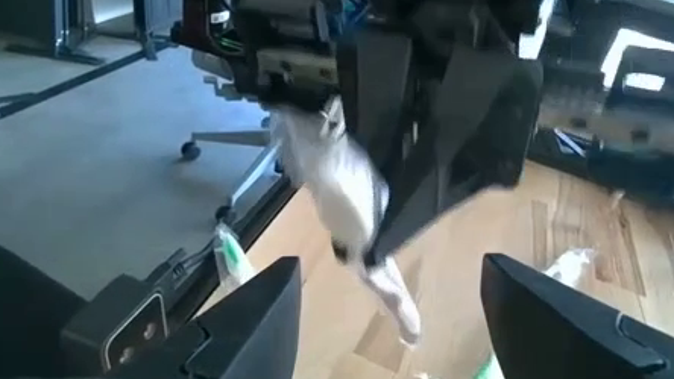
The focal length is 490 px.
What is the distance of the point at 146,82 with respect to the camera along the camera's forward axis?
226.7 cm

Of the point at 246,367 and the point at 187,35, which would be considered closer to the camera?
the point at 246,367

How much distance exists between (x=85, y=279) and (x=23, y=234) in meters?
0.264

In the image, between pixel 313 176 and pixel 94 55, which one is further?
pixel 94 55

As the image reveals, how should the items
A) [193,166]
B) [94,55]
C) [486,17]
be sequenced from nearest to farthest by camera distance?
[486,17]
[193,166]
[94,55]

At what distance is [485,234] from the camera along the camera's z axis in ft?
1.440

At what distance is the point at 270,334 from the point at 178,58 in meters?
2.677

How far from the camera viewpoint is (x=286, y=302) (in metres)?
0.087

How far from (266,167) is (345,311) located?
151.4 cm

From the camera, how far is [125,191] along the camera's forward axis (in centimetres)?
161.0

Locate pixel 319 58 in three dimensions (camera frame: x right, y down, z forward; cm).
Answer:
(-0.7, -5.6, 20.9)

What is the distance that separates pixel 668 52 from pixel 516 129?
50 millimetres

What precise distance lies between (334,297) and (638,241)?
325 mm

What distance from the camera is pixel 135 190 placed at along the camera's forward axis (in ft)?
5.310

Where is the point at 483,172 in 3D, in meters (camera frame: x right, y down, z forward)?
(0.055, -0.007, 0.183)

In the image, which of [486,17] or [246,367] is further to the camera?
[486,17]

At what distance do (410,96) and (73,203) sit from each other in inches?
62.50

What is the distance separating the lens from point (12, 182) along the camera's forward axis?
1555 millimetres

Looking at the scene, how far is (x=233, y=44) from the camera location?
66.5 cm

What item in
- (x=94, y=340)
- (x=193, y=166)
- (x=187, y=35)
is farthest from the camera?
(x=193, y=166)

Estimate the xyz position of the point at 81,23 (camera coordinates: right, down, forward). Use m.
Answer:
(-1.287, -0.838, 2.486)

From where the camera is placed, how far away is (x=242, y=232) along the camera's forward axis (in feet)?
1.267

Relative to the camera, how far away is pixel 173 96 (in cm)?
219.9
